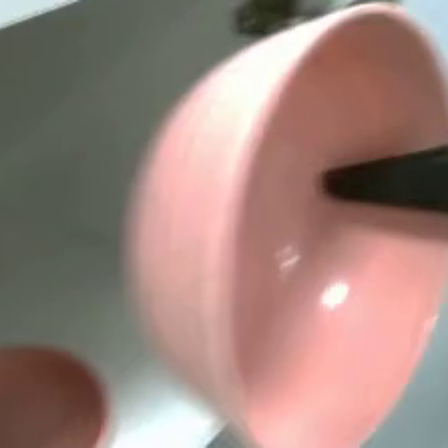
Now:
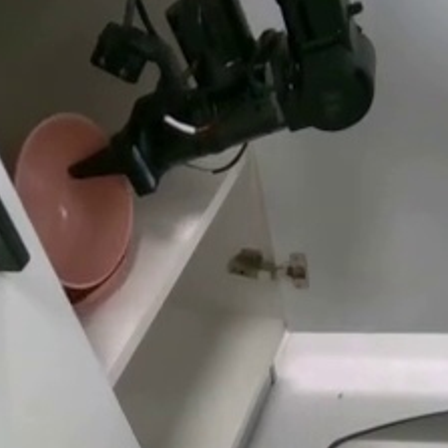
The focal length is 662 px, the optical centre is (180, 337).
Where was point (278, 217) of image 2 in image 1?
hidden
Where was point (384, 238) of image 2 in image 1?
out of view
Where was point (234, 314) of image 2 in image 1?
out of view
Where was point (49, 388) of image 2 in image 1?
out of view
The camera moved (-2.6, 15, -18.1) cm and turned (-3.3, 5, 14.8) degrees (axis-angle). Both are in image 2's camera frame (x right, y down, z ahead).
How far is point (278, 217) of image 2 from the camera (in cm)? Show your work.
In image 1: hidden, so can't triangulate
Depth by eye ≈ 82.3 cm
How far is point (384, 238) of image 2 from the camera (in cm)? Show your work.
In image 1: out of view, so can't triangulate
Depth by eye ≈ 80.3 cm
